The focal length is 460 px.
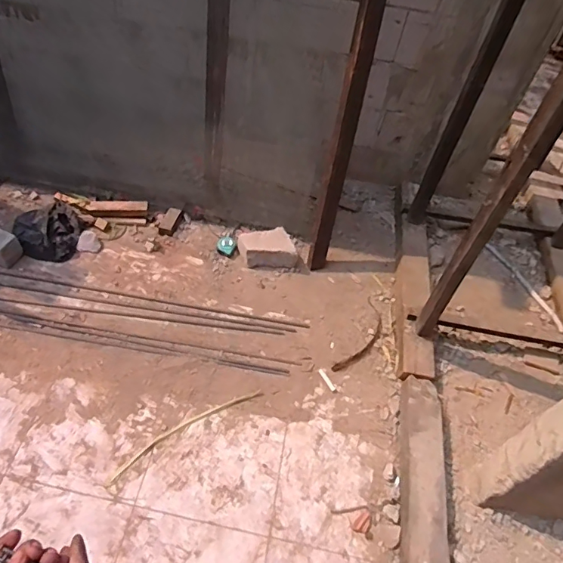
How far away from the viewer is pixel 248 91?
210.9 cm

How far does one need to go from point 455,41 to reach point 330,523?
6.424ft

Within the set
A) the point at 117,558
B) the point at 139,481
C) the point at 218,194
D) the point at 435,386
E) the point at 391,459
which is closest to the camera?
the point at 117,558

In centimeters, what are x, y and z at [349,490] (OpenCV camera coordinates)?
(21.2, 66.1, 144.4)

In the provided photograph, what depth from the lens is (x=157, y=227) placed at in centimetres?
214.0

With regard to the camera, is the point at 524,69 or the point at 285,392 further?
the point at 524,69

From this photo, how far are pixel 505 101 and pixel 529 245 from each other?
708 mm

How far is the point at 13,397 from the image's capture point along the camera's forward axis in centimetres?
152.4

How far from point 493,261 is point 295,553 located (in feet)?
5.357

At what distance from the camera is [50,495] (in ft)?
4.369

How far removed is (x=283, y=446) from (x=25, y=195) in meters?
1.730

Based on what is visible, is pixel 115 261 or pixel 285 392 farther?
pixel 115 261

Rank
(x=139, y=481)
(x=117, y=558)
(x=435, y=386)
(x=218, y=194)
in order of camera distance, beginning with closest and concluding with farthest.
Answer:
(x=117, y=558) → (x=139, y=481) → (x=435, y=386) → (x=218, y=194)

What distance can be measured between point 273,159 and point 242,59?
47.5 cm

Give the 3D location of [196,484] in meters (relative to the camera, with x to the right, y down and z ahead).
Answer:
(-0.265, 0.635, 1.400)

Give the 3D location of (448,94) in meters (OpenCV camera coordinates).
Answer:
(0.750, -0.845, 2.184)

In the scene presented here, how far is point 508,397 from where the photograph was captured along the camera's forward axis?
5.836 ft

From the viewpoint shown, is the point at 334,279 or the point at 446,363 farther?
the point at 334,279

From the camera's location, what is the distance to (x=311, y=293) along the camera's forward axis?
1970mm

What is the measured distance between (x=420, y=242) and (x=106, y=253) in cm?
141.9

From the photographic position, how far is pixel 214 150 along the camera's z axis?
2.069m

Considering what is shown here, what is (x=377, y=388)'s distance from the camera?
1.699 meters

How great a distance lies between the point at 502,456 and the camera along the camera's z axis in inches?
53.30
